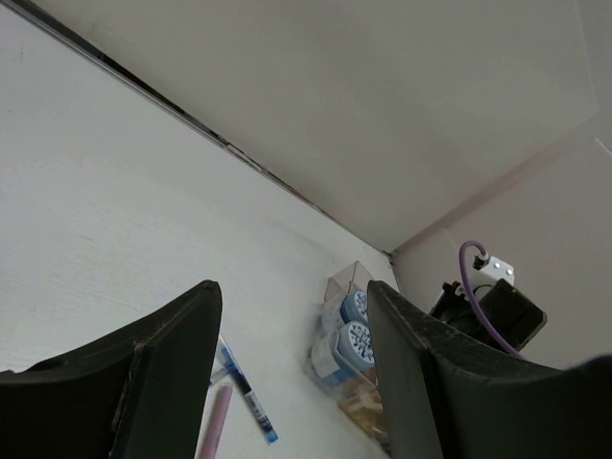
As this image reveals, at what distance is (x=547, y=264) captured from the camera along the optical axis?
82.2 cm

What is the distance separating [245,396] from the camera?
1.378 feet

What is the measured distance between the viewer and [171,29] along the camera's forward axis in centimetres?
55.5

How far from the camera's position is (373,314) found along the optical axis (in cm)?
12.9

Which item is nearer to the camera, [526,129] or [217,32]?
[217,32]

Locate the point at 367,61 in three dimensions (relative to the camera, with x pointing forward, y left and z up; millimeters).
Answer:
(648, -97, 264)

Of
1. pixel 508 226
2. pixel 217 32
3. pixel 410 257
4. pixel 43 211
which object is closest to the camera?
pixel 43 211

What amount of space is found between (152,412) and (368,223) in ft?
2.936

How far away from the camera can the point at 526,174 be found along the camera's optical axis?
92.1 cm

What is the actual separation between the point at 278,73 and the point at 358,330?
40.4 cm

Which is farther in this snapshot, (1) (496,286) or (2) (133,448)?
(1) (496,286)

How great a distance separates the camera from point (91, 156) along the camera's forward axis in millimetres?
441

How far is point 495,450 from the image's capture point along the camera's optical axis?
52 millimetres

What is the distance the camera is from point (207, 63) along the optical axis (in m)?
0.600

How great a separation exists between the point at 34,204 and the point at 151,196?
13.5cm

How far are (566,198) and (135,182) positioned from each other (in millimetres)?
833

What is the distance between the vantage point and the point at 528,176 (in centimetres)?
91.9

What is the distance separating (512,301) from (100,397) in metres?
0.492

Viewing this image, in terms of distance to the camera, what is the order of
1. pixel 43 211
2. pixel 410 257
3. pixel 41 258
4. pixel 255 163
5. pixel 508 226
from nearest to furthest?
pixel 41 258 < pixel 43 211 < pixel 255 163 < pixel 508 226 < pixel 410 257

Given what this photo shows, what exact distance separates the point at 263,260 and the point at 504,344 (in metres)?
0.328

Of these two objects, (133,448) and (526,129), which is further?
(526,129)

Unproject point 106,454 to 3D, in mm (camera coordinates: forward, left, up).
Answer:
(66, 33, -37)

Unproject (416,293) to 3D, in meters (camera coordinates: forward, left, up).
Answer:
(0.995, -0.271, -0.158)
